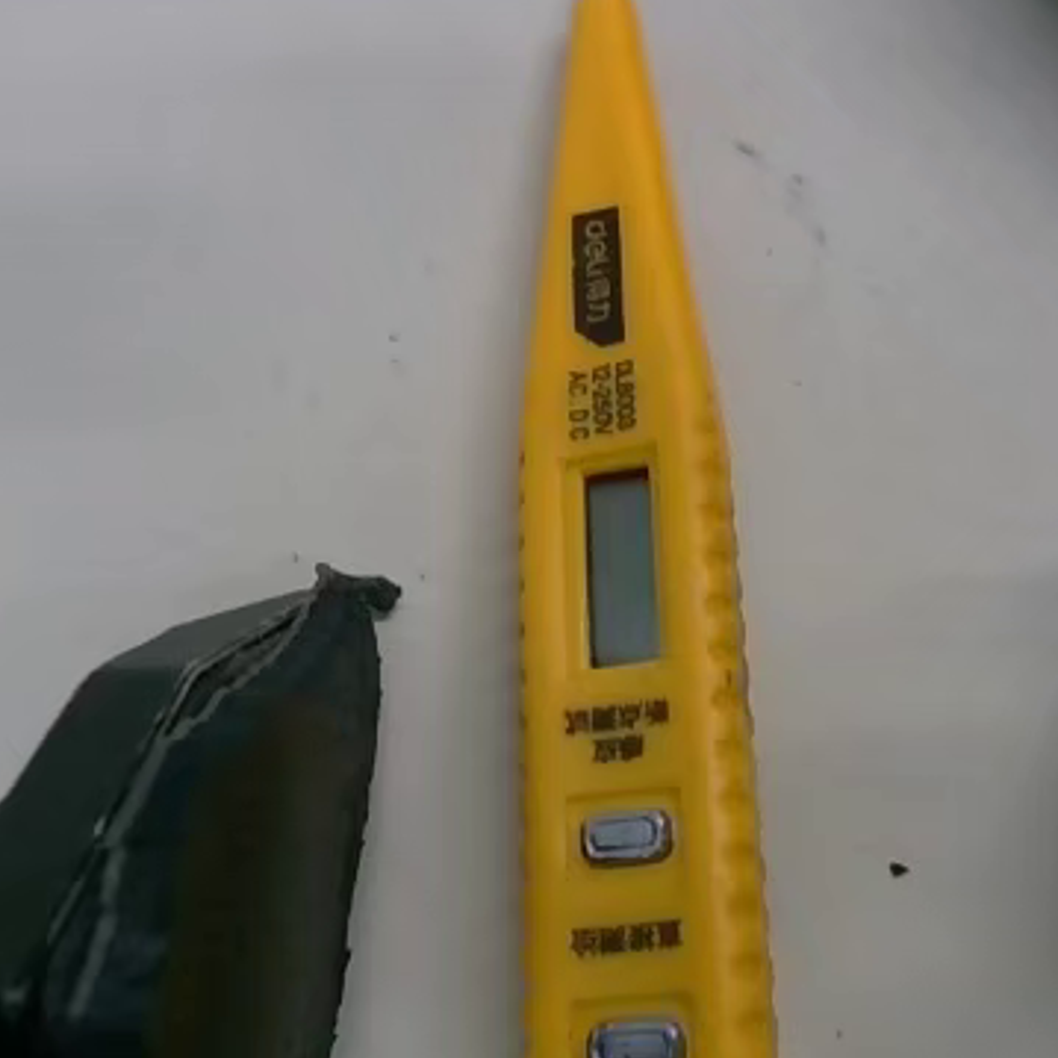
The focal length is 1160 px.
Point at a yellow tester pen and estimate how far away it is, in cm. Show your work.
Position in the image: (632, 617)
Edge pixels: (523, 561), (735, 561)
Span in pixels = 735 − 523 = 212 px
Real span ≈ 1.8 cm
Distance from the camera = focal length × real span / span in pixels = 1160 × 1.8 / 212 = 9.8 cm
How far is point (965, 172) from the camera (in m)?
0.124
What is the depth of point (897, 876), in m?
0.098
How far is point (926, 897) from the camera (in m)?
0.097
